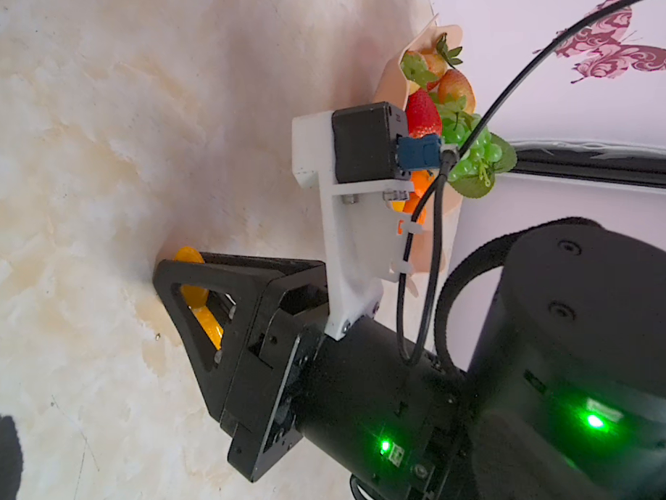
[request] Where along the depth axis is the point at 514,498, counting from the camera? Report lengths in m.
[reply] 0.096
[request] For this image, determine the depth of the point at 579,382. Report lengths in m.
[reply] 0.138
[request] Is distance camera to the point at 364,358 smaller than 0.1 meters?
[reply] no
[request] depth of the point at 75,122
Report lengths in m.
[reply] 0.192
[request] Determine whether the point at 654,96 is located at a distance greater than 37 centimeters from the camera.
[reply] yes
